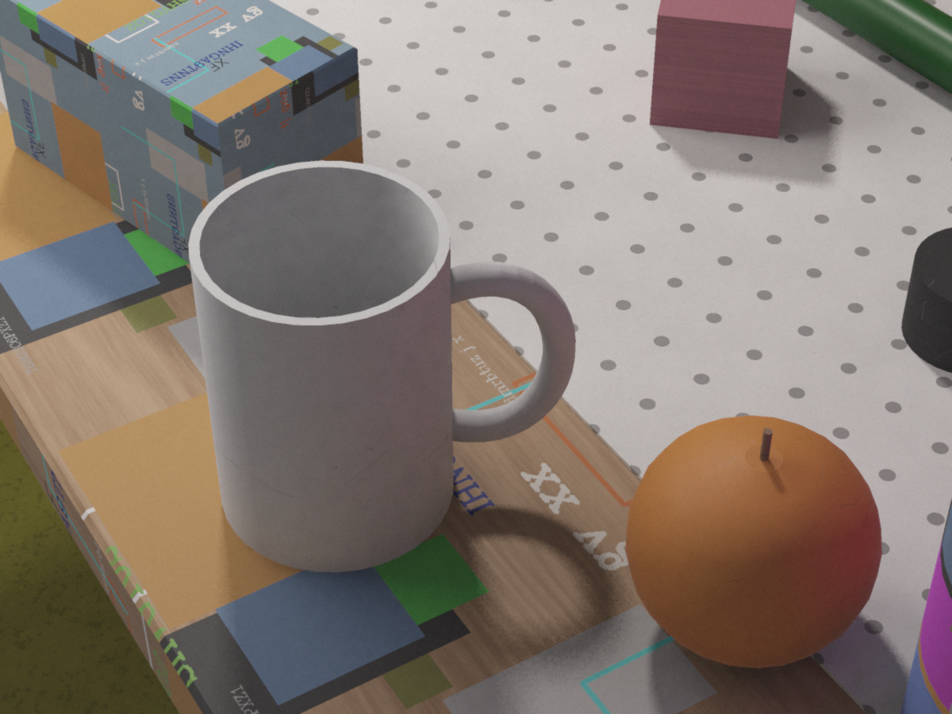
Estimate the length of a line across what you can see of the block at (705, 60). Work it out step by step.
True span ≈ 4.9 cm
Endpoints: (654, 55), (786, 69)
Apparent span = √((786 - 654)² + (69 - 55)²) = 133 px
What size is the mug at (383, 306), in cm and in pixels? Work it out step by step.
True span ≈ 11.6 cm
Endpoints: (364, 164), (415, 546)
Apparent span = √((415 - 364)² + (546 - 164)²) = 385 px
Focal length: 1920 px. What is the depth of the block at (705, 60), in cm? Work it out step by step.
Distance = focal length · true span / apparent span = 1920 · 4.9 / 133 = 70.7 cm
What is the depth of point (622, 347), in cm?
64.6
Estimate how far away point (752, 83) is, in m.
0.718
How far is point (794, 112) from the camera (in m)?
0.746
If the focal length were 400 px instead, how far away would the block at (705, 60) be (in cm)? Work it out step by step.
Distance = focal length · true span / apparent span = 400 · 4.9 / 133 = 14.7 cm
